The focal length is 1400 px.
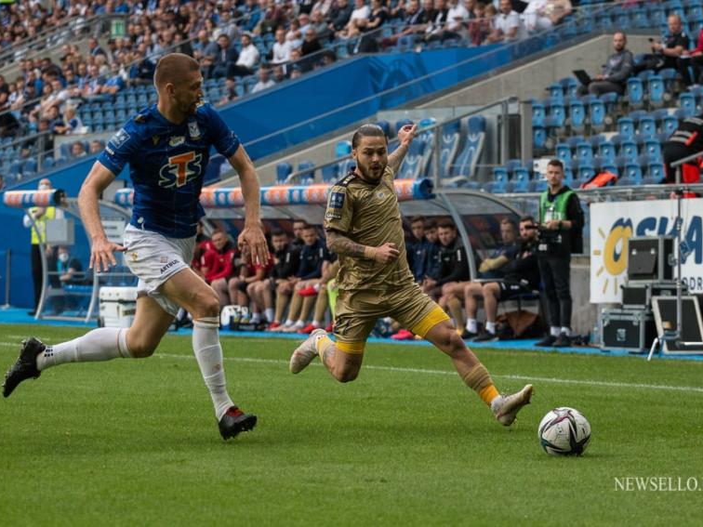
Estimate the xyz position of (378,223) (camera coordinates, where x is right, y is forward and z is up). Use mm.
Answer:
(172, 9061, 259)

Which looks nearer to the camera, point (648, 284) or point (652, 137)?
point (648, 284)

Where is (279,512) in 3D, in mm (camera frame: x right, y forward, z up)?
(-304, 5905, -1052)

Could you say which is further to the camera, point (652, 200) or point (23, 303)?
point (23, 303)

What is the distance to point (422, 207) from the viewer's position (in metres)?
20.7

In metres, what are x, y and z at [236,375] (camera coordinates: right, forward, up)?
(-1.08, 13.21, -1.06)

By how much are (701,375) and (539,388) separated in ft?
7.43

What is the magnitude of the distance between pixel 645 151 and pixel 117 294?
8.68m

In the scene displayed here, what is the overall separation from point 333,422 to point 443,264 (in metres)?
10.6

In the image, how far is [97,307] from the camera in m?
24.7

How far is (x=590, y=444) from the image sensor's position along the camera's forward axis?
320 inches

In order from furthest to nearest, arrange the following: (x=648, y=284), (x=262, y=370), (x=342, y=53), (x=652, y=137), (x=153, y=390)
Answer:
(x=342, y=53)
(x=652, y=137)
(x=648, y=284)
(x=262, y=370)
(x=153, y=390)

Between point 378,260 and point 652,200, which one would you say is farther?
point 652,200

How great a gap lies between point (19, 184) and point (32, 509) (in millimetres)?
26770

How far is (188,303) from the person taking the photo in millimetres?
8296

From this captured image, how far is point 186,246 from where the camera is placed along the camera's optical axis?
8.63 metres

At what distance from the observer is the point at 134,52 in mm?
37043

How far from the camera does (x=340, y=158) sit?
24236 mm

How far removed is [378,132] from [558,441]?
2397 mm

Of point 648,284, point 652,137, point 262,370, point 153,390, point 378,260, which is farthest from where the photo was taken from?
point 652,137

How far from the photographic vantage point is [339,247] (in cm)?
890

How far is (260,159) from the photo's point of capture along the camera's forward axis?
1071 inches

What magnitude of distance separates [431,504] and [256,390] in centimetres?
565
